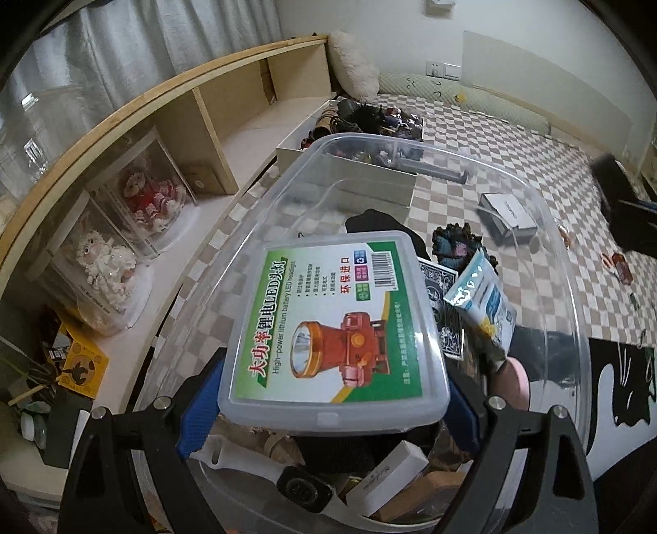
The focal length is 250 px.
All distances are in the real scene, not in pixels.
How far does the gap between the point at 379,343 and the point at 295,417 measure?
0.041 meters

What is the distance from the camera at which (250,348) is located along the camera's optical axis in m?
0.096

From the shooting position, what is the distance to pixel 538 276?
347mm

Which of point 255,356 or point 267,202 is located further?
point 267,202

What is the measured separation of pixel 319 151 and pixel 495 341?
0.237 meters

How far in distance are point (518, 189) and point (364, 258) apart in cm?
23.0

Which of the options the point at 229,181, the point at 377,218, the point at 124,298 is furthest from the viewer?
the point at 229,181

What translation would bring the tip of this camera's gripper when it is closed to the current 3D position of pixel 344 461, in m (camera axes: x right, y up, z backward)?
(0.013, -0.092, -0.014)

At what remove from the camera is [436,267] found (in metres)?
0.205

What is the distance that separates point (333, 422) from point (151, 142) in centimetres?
46.1

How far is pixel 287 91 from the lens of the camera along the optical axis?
811mm

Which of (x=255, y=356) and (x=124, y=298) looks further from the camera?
(x=124, y=298)

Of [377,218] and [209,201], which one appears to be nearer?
[377,218]

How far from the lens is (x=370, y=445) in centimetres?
14.3

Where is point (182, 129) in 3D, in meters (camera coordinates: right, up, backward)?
(-0.258, 0.273, -0.336)

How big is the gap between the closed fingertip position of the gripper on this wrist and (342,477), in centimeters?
11.0

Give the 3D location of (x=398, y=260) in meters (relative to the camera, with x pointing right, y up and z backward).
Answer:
(0.034, 0.010, -0.116)

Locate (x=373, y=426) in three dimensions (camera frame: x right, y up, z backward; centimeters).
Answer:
(1.6, -4.9, -7.4)

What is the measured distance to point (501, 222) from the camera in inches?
15.07

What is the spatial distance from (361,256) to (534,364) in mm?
351

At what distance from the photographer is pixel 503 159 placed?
1.839ft

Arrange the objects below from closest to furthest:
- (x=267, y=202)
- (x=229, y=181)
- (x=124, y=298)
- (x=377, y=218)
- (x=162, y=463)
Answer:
(x=162, y=463) < (x=267, y=202) < (x=377, y=218) < (x=124, y=298) < (x=229, y=181)

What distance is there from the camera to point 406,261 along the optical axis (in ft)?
0.376

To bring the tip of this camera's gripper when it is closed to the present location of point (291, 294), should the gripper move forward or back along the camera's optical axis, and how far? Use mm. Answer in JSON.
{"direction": "back", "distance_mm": 19}

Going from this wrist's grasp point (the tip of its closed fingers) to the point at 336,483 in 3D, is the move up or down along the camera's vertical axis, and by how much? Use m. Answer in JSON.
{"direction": "down", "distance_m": 0.113}

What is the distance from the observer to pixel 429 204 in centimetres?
47.4

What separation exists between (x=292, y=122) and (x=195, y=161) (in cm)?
41.4
